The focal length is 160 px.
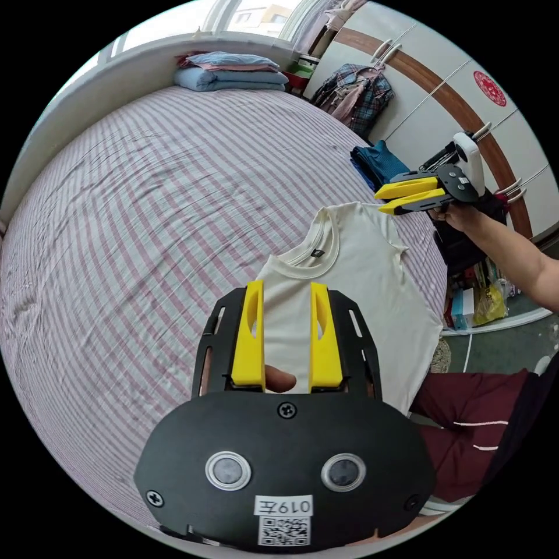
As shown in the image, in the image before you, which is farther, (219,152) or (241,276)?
(219,152)

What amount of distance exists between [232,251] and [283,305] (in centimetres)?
15.5

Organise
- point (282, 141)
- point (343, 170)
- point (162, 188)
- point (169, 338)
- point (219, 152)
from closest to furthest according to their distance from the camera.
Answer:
point (169, 338) < point (162, 188) < point (219, 152) < point (282, 141) < point (343, 170)

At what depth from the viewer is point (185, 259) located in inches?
11.70

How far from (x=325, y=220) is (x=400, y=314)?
1.232 ft

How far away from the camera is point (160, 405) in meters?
0.215

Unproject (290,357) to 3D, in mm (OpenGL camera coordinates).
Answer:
(17, -149, -308)

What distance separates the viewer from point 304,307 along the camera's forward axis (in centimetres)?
34.2

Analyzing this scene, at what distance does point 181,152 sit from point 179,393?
24.25 inches

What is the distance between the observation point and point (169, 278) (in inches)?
11.11

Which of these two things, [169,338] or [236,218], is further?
[236,218]

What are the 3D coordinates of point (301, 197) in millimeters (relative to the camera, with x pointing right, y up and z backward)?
(54, 238, -422)

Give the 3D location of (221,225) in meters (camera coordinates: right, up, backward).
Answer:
(-0.131, 0.125, -0.330)

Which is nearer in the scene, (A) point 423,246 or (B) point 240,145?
(B) point 240,145

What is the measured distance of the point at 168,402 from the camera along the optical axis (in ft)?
0.732

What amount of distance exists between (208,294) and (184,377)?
17.1 centimetres

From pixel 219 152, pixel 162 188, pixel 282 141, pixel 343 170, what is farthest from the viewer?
pixel 343 170

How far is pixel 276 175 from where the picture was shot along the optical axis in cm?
41.1

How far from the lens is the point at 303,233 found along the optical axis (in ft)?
1.278

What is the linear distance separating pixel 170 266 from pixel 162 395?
26.3 centimetres

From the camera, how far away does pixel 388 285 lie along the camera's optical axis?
1.458 feet

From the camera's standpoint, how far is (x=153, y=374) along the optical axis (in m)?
0.229

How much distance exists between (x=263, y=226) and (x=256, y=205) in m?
0.062
